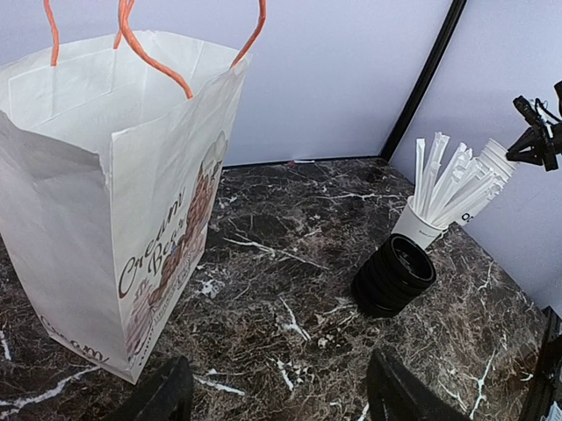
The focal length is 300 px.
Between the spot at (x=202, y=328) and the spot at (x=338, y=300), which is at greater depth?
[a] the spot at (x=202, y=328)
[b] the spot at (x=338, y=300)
[b]
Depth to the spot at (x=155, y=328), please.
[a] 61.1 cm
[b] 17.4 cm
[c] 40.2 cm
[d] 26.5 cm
[d]
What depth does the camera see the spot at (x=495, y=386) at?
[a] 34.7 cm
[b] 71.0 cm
[a]
